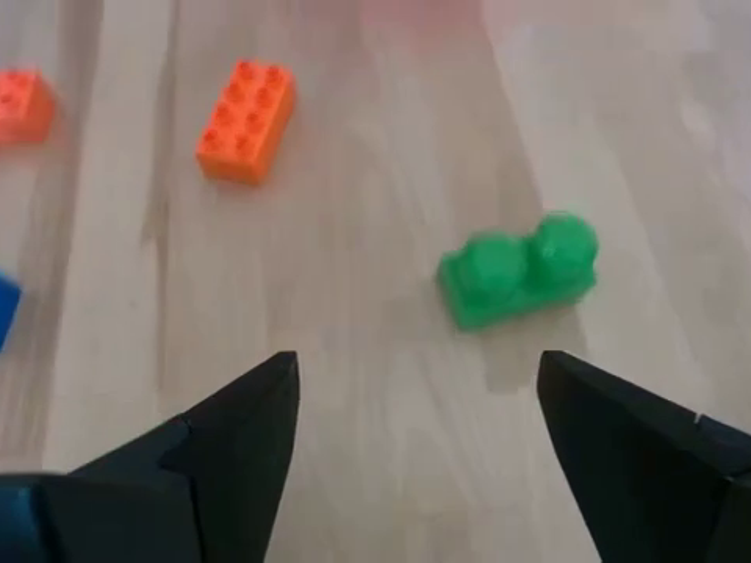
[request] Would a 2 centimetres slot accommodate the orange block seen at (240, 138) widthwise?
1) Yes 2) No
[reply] 2
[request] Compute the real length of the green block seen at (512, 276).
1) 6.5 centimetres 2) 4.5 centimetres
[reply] 1
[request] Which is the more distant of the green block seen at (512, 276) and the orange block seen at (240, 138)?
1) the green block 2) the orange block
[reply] 2
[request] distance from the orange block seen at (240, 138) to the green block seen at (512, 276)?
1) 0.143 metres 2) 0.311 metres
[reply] 1
